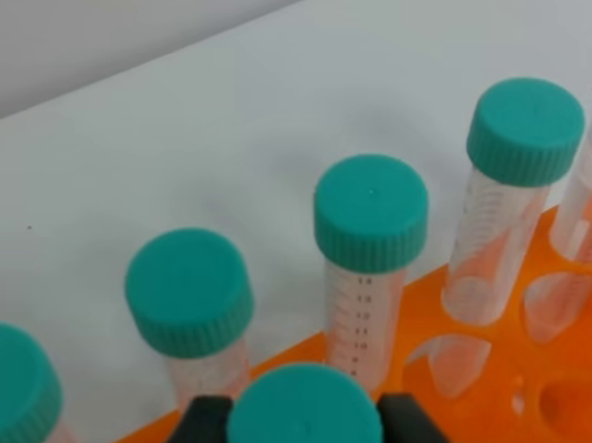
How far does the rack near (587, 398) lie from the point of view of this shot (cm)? 19.1 cm
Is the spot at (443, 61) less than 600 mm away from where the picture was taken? yes
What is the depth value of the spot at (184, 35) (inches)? 13.8 in
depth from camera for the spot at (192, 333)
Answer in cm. 12.3 cm
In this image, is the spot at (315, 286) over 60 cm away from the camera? no
